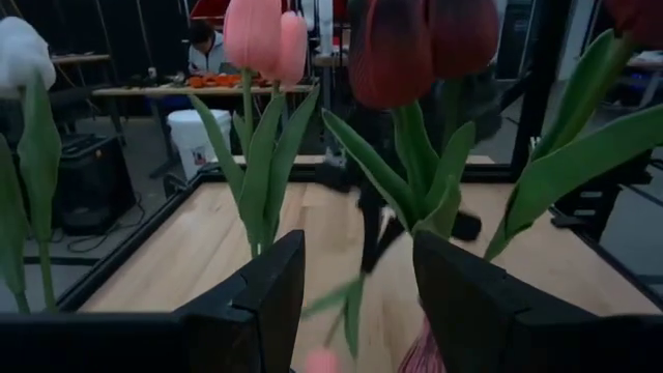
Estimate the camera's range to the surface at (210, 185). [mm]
~763 mm
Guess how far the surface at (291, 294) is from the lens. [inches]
~3.3 in
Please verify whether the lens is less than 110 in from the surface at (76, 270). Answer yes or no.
yes
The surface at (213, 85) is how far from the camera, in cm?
~268.6 cm
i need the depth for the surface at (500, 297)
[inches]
~2.5 in
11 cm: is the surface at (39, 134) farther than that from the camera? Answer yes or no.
yes
